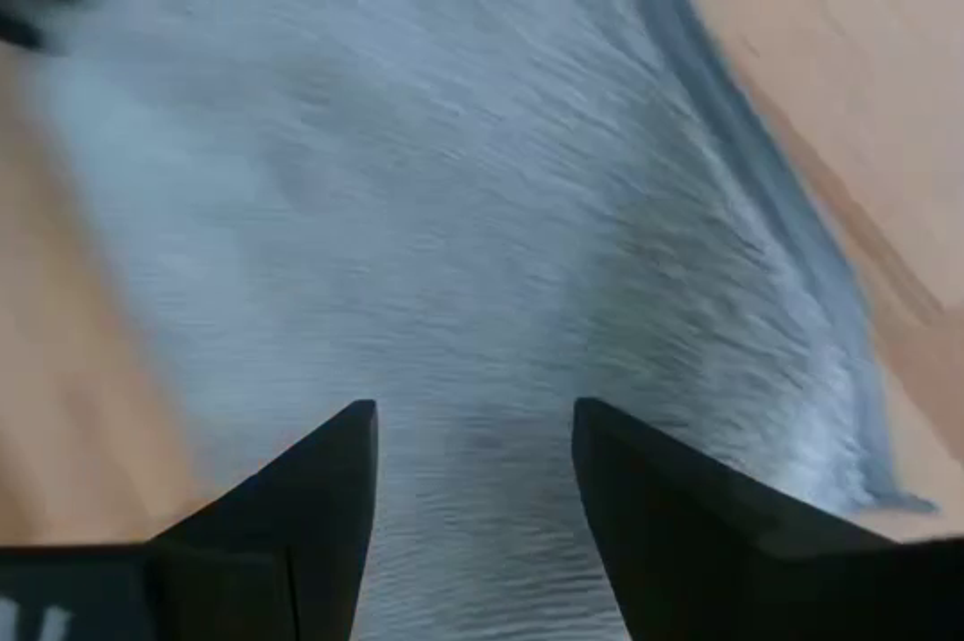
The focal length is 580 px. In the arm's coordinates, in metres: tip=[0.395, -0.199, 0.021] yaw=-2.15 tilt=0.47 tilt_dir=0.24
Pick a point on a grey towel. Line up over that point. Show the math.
Grey towel: pixel (448, 212)
Where the gripper would land: (510, 400)
Error right in the image ~ -0.015 m
Error up in the image ~ 0.043 m
Image right, in the arm's axes = (cos(yaw), sin(yaw)) = (cos(-2.15), sin(-2.15)) = (-0.547, -0.837)
Image up, in the arm's axes = (-sin(yaw), cos(yaw)) = (0.837, -0.547)
Move = error right * image right + error up * image up = -0.015 * (-0.547, -0.837) + 0.043 * (0.837, -0.547) = (0.044, -0.011) m
Goal = tip + move = (0.395, -0.199) + (0.044, -0.011) = (0.439, -0.210) m
Length of the move = sqrt(0.044**2 + (-0.011)**2) = 0.045 m
Lined up before the move (within 0.02 m)? 0.045 >= 0.02, so no
